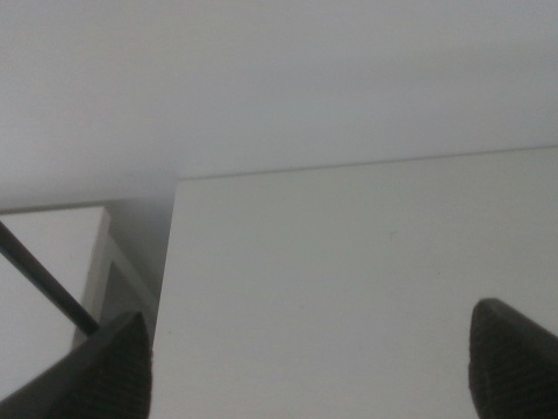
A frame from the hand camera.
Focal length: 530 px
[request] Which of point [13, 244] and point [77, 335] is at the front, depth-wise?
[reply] point [13, 244]
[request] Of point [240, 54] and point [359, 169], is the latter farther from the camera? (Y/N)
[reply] Y
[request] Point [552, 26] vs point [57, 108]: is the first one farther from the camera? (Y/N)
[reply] N
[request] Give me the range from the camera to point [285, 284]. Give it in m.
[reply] 0.637
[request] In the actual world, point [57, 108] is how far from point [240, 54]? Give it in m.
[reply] 0.240
